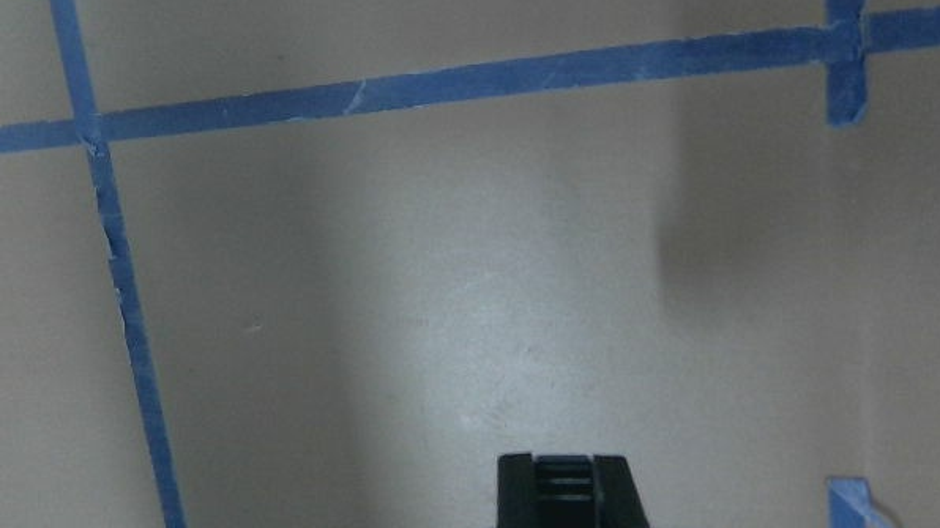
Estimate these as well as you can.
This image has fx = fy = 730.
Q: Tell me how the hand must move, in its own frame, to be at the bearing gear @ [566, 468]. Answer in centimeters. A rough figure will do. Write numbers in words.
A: Right: zero centimetres / up: one centimetre / back: one centimetre
